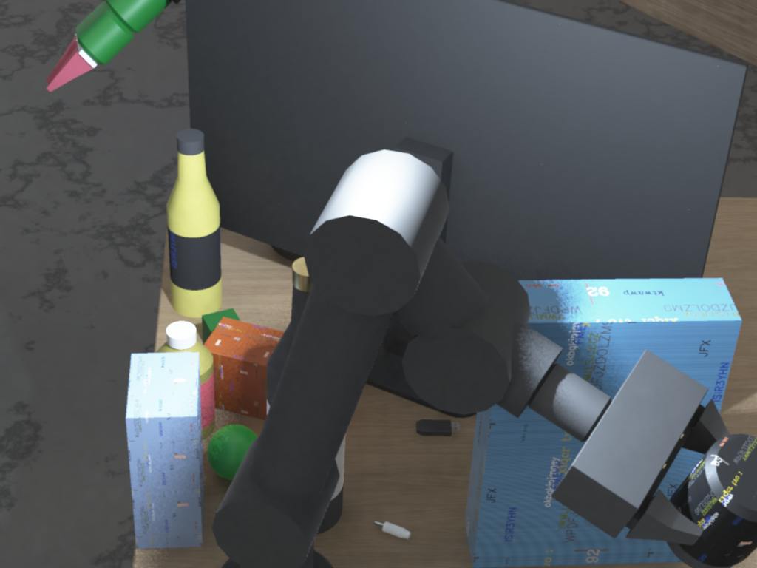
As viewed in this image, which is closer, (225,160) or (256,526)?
(256,526)

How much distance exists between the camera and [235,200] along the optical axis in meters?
1.68

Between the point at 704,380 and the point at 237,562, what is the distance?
1.449ft

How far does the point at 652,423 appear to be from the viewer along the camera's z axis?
1124mm

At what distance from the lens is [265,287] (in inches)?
69.00

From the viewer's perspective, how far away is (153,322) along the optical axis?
3225mm

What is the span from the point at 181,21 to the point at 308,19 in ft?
10.02

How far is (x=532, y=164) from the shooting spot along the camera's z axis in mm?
1449

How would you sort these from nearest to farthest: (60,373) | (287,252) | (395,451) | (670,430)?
1. (670,430)
2. (395,451)
3. (287,252)
4. (60,373)

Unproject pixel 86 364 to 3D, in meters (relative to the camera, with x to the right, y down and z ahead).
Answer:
(-0.630, 0.175, 3.093)

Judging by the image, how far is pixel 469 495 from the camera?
1.41 m

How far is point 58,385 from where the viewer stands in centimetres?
303.4

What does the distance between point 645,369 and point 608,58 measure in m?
0.34

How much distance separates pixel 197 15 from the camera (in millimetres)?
1563

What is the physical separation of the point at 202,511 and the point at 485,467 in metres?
0.30

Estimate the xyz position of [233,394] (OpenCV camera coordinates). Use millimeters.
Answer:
(-157, 119, 1548)

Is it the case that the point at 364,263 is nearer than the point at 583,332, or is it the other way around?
the point at 364,263
